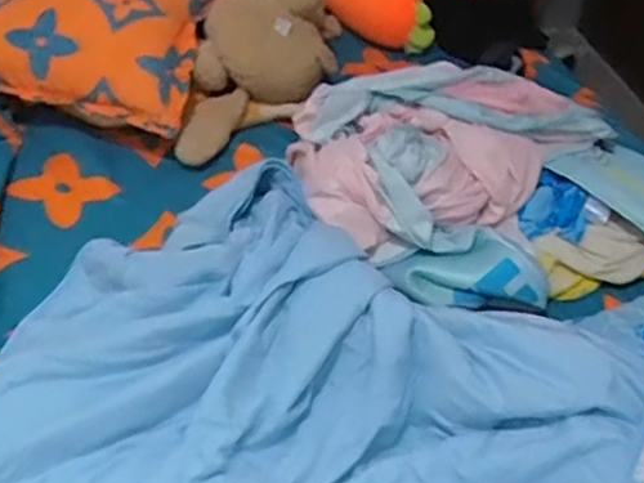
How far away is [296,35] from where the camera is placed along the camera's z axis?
1.36 metres

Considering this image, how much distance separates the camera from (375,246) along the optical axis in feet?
3.84

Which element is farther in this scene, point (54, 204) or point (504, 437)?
point (54, 204)

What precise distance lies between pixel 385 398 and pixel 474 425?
117mm

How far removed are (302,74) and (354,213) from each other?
1.105 ft

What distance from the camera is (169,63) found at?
4.312 ft

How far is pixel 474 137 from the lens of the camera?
1214 millimetres

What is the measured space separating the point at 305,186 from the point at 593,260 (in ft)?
1.58

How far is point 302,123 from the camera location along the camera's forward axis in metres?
1.29

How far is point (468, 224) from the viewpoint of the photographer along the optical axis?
1.17 meters

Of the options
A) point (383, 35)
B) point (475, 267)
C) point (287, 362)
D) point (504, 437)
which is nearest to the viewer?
point (504, 437)

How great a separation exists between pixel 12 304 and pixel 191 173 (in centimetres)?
36.5

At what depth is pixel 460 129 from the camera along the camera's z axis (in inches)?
48.35

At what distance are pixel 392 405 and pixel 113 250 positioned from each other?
452 millimetres

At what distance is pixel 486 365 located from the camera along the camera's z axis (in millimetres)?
906

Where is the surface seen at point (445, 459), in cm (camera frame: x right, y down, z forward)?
(15.1, 26.6, 90.7)

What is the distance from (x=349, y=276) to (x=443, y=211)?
0.751ft

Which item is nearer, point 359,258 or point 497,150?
point 359,258

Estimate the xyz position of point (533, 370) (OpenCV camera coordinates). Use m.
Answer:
(0.258, 0.157, 0.893)

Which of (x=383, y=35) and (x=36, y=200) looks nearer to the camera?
(x=36, y=200)

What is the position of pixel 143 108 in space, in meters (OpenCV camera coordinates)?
(-0.295, -0.222, 1.302)

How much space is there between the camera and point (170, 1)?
4.552 ft

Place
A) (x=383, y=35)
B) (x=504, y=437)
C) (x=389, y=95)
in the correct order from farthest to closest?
(x=383, y=35) → (x=389, y=95) → (x=504, y=437)
